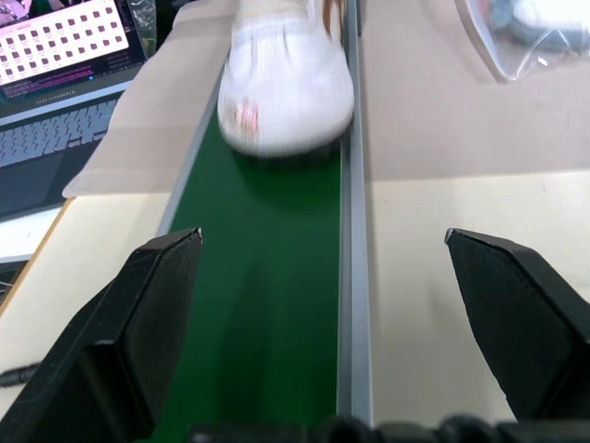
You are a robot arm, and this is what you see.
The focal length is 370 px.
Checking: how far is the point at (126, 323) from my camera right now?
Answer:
6.0 centimeters
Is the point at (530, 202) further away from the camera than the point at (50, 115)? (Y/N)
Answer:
N
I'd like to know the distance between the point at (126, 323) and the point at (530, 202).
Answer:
23.2 centimeters
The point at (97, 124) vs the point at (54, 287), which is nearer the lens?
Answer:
the point at (54, 287)
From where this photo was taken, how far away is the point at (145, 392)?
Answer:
6.5 centimeters
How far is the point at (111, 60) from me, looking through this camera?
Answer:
55.5 centimeters
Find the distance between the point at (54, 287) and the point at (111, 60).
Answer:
44.8 centimeters
